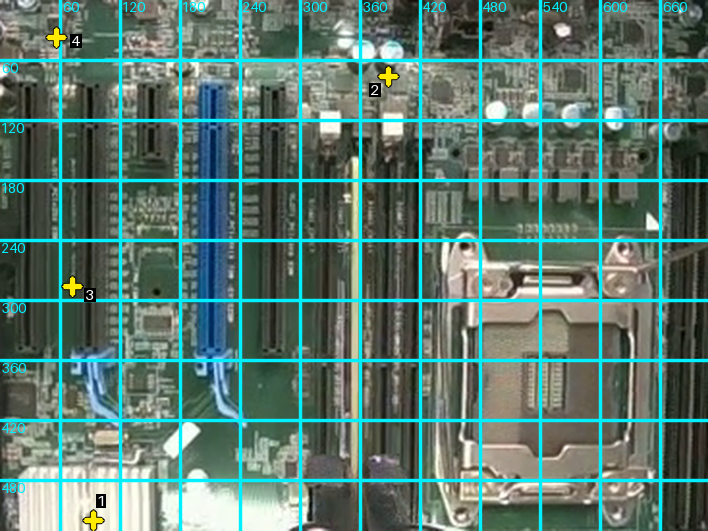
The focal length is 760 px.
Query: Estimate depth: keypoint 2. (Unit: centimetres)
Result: 26.3 cm
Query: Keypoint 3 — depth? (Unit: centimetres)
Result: 25.7 cm
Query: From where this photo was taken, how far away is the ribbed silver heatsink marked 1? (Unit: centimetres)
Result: 25.5 cm
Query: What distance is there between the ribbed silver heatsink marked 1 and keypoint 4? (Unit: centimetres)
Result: 16.5 cm
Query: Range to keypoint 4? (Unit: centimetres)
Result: 25.2 cm
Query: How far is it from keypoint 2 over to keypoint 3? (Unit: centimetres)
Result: 13.1 cm
